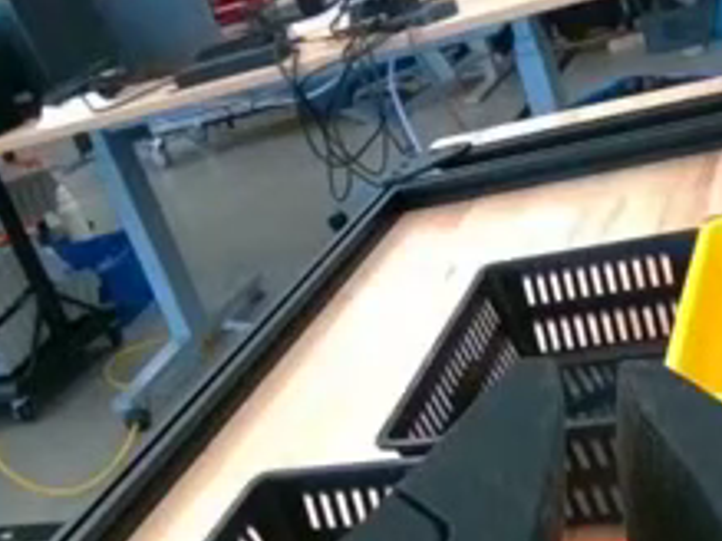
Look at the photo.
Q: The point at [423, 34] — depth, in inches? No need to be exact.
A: ~83in
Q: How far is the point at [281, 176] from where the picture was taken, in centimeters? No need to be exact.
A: ~457cm
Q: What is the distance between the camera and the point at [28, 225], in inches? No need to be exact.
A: ~132in
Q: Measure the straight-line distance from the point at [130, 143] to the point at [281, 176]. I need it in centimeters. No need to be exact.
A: ~157cm
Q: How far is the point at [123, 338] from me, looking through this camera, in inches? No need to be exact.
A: ~139in
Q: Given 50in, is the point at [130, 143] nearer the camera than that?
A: no
